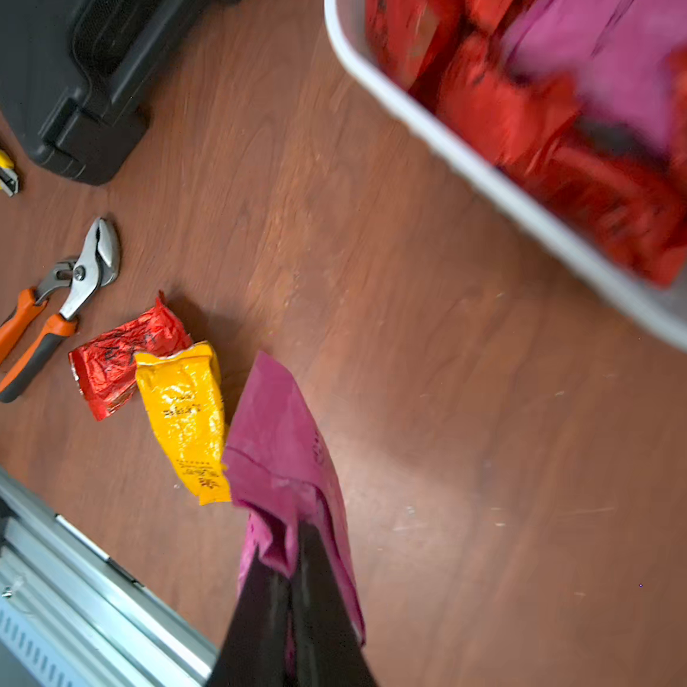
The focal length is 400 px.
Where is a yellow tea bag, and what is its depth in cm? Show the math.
Position in the image: (178, 382)
Endpoints: (174, 354), (194, 495)
Apparent size = √((194 − 174)² + (495 − 354)²) = 142 px
Physical size ≈ 9.5 cm
Distance from the camera = focal length × physical size / apparent size = 400 × 9.5 / 142 = 26.8 cm
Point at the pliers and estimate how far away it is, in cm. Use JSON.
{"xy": [83, 273], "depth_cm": 32.2}
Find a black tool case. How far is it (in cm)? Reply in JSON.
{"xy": [68, 41], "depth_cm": 25.7}
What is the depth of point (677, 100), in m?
0.148
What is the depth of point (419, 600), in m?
0.238
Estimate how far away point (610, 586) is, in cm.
20.2
